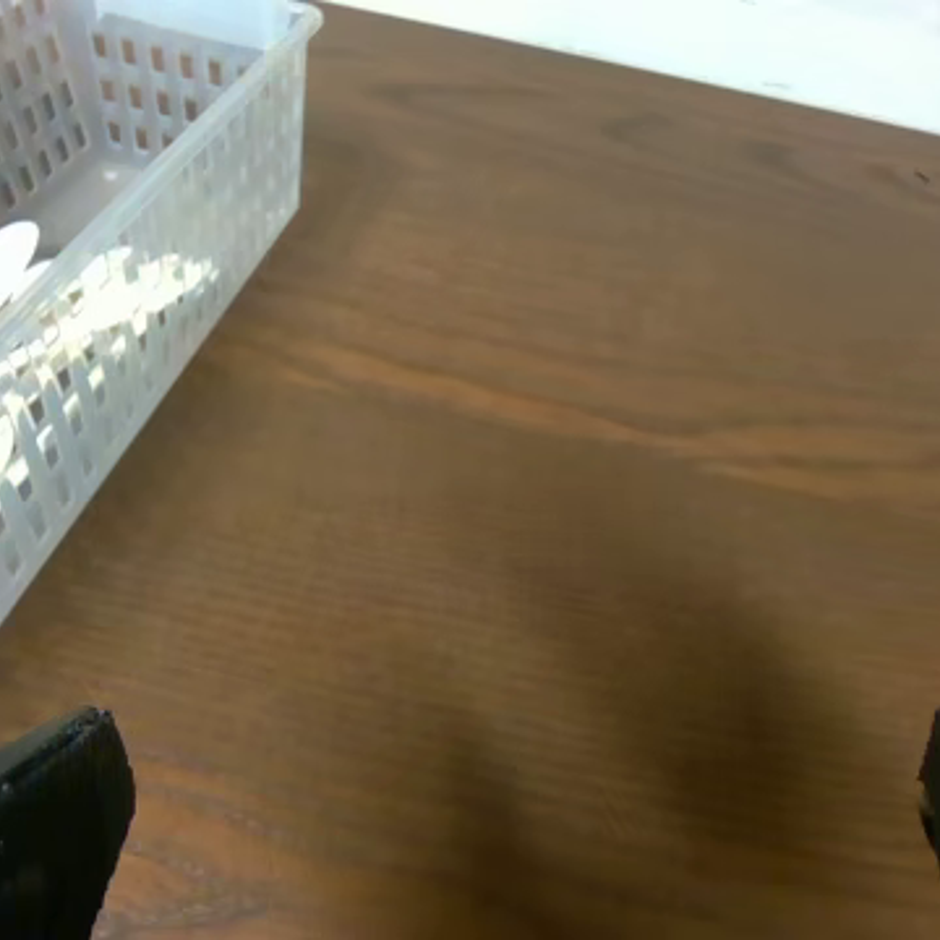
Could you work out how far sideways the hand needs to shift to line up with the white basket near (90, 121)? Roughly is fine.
0.20 m left

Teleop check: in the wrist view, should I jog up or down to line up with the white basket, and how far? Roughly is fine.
0.05 m up

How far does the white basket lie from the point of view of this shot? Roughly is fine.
about 0.39 m

